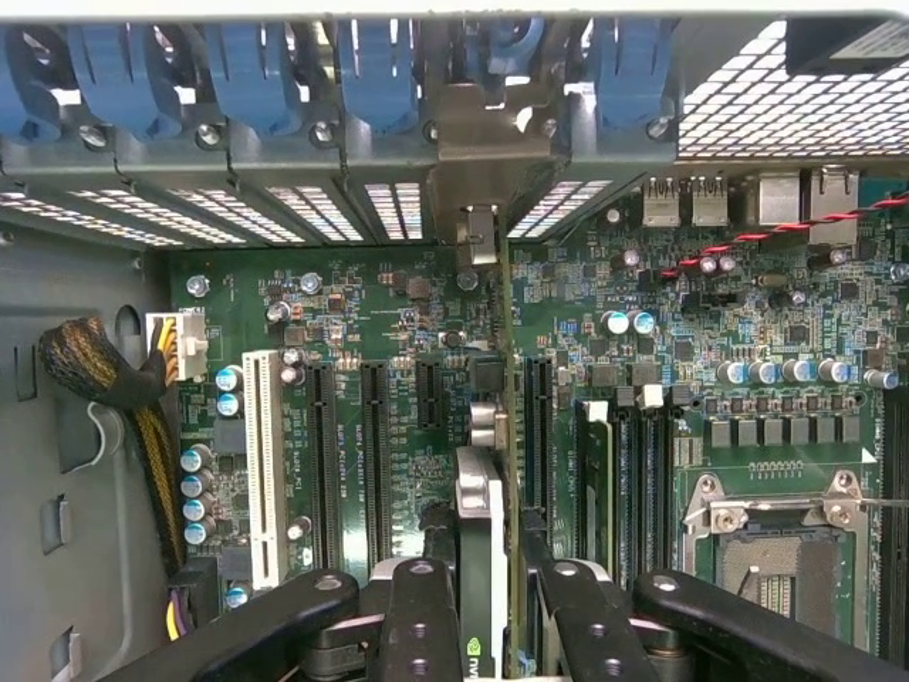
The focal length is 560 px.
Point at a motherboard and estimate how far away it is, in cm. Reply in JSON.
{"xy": [699, 405], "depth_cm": 21.6}
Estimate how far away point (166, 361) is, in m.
0.17
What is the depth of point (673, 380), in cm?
21.5
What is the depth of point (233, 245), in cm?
19.8
